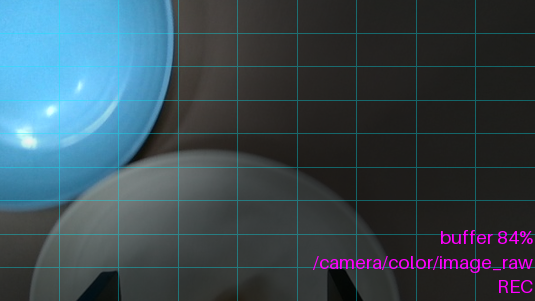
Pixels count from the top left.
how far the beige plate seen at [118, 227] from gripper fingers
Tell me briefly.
roughly 3.7 inches
